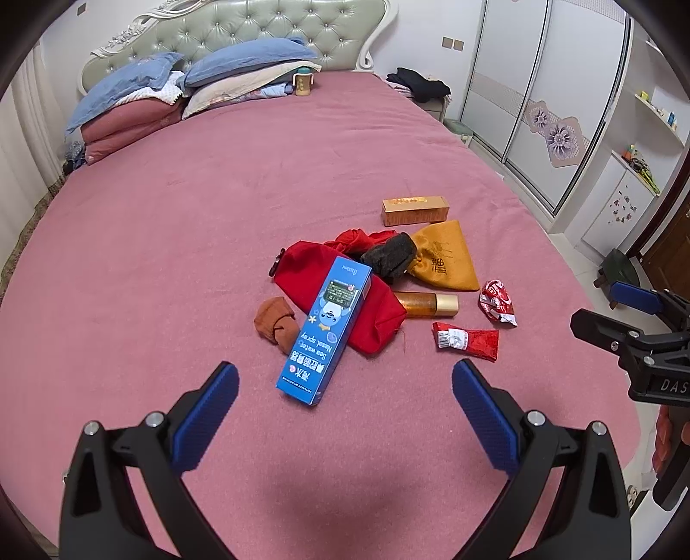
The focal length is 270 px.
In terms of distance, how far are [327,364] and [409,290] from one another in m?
0.182

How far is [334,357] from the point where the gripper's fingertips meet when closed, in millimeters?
164

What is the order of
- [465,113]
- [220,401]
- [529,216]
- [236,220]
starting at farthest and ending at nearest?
[465,113] > [529,216] > [236,220] > [220,401]

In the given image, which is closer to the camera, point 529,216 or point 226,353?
point 226,353

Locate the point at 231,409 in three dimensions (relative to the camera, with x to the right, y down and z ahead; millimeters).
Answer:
(-141, 149, 284)

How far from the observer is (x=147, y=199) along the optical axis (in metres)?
0.520

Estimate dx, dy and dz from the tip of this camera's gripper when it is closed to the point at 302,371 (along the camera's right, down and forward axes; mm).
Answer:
(-47, 54, 146)

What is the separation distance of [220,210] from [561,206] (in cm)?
169.8

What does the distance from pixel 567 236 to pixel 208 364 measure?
197.7 centimetres

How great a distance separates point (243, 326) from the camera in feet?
1.143

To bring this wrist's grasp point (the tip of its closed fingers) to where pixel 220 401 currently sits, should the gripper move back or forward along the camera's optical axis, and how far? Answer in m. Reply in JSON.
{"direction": "back", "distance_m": 0.039}

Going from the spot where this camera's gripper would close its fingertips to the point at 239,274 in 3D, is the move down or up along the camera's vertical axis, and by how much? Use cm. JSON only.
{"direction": "up", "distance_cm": 5.9}

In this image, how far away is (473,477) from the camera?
0.239m

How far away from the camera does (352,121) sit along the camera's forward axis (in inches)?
29.61

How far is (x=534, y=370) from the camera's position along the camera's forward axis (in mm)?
317

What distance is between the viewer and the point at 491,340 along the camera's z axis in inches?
12.84

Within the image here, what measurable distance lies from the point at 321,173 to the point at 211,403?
55.9 cm

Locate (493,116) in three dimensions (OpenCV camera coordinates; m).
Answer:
(1.081, -1.268, 1.407)

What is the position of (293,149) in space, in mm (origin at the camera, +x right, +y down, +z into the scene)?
(-140, -370, 625)

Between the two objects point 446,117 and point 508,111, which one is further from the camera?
point 446,117

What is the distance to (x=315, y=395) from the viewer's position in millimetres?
269

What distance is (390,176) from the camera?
0.557 metres

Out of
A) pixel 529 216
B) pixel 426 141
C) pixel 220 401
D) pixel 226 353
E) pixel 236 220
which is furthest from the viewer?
pixel 426 141

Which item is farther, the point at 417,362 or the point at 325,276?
the point at 325,276

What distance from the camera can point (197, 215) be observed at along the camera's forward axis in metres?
0.474

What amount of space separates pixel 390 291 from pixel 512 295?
23.4cm

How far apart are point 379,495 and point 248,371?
22.3cm
